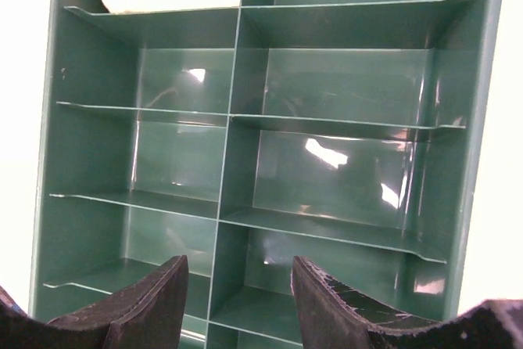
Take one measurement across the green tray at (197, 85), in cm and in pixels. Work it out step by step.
Actual size ≈ 23.4 cm
Edges: (41, 171), (475, 174)
Apparent size = √((475 - 41)² + (174 - 171)²) = 434 px
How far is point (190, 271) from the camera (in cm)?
27.3
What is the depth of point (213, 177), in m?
0.266
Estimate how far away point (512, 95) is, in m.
0.204
